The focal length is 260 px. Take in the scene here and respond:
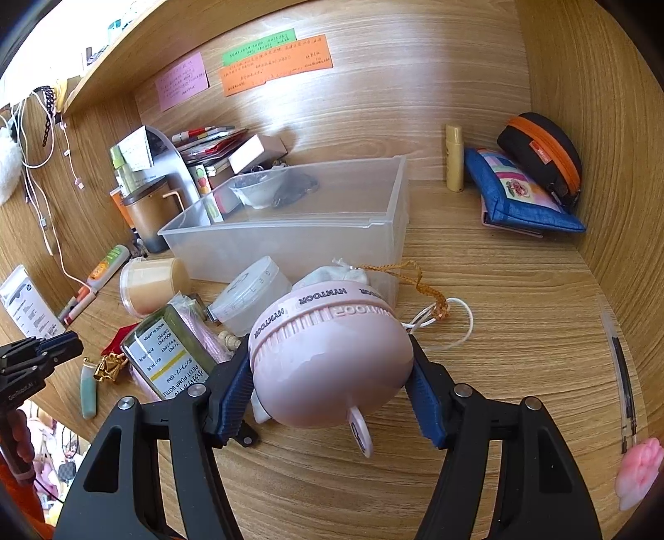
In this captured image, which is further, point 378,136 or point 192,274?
point 378,136

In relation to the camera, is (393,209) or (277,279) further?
(277,279)

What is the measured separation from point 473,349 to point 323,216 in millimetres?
253

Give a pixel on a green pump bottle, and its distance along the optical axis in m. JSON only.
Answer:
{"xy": [166, 357], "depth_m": 0.102}

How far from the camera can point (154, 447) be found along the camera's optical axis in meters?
0.056

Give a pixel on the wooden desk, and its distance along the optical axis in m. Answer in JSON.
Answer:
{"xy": [519, 332], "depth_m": 0.151}

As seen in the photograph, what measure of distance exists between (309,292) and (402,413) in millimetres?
101

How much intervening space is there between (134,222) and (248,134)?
0.851 feet

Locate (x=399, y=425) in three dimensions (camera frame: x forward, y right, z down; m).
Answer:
(0.126, 0.041, 0.087)

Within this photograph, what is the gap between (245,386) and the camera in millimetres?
87

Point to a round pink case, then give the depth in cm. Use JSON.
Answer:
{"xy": [328, 357], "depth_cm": 7.3}

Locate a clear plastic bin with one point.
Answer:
[291, 233]

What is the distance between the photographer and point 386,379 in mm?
81

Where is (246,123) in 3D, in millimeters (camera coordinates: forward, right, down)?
(397, -150, -281)

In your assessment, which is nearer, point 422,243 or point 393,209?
point 393,209

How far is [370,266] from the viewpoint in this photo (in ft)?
0.590

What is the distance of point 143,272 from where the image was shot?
212 millimetres

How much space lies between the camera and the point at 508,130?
23.6cm

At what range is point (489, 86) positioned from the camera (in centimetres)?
24.8

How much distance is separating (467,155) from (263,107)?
1.137 feet

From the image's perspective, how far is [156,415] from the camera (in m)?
0.061
